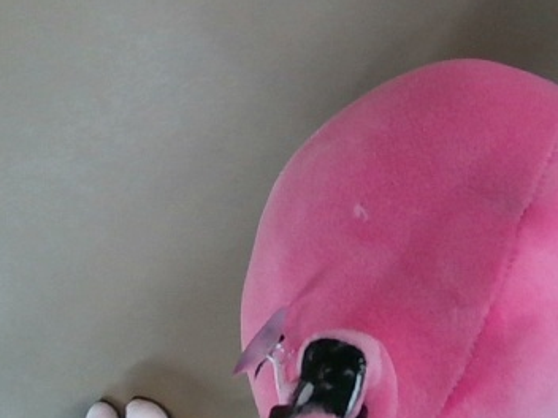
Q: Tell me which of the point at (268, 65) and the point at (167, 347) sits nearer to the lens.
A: the point at (268, 65)
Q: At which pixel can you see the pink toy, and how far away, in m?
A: (474, 252), 0.166 m
